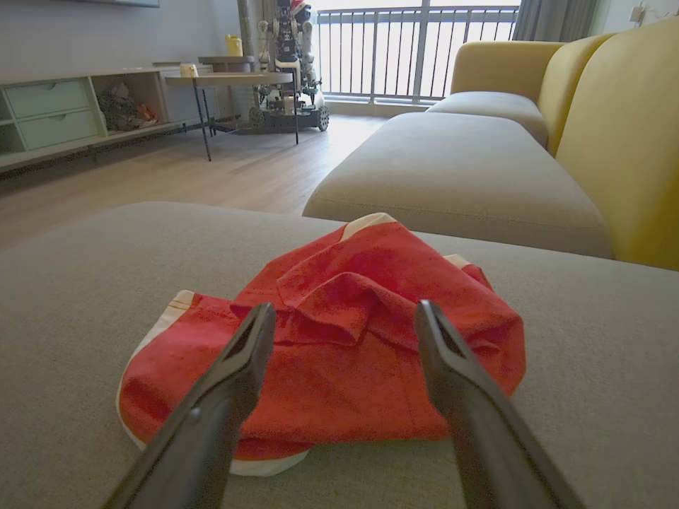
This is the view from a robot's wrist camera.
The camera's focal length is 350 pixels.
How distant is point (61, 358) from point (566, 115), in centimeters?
It's about 160.9 cm.

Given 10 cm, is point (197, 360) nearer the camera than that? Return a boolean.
False

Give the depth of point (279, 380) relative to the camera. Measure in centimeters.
About 18.2 cm.

